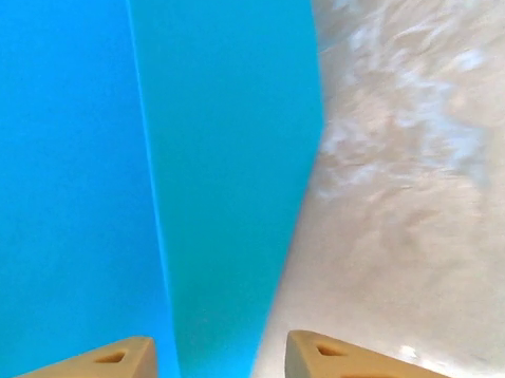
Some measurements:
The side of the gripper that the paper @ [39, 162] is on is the left.
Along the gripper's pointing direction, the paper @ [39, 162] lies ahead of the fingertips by 2.3 inches.
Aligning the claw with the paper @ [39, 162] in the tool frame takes 2.3 inches to the left and 0.9 inches up.
